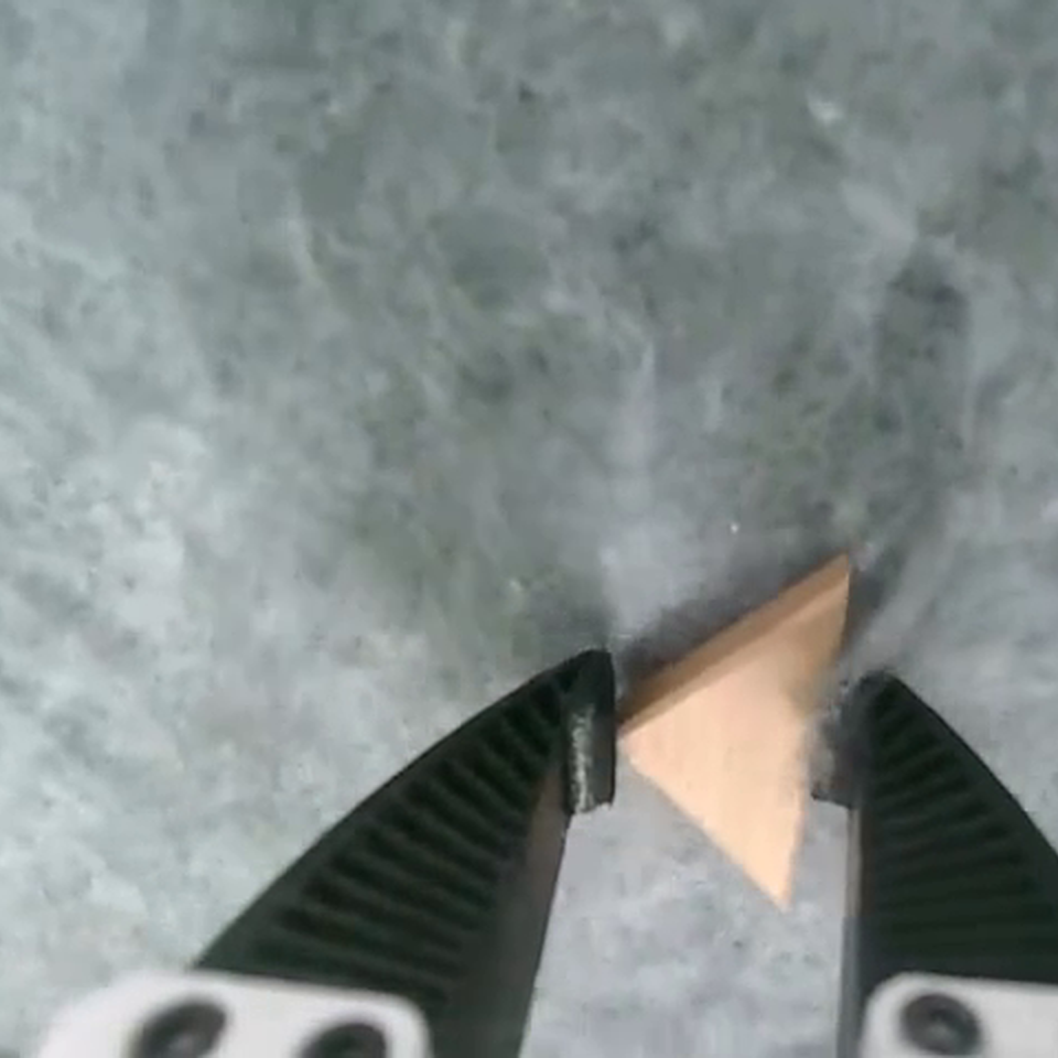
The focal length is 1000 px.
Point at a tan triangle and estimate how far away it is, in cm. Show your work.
Position in the image: (719, 726)
Opposite edges: (633, 695), (810, 731)
Size in pixels = sqrt((810 - 633)^2 + (731 - 695)^2) = 181 px
Real size ≈ 2.1 cm
Depth = focal length * real size / size in pixels = 1000 * 2.1 / 181 = 11.6 cm
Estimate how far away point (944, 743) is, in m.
0.108
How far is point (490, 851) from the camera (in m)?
0.095
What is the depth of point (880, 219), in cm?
9.8
